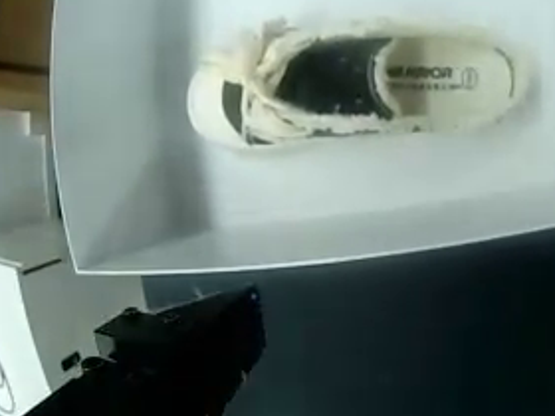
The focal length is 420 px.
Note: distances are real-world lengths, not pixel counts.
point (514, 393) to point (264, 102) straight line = 0.343 m
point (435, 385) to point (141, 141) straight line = 0.341 m
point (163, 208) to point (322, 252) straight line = 0.205 m
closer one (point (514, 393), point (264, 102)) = point (264, 102)
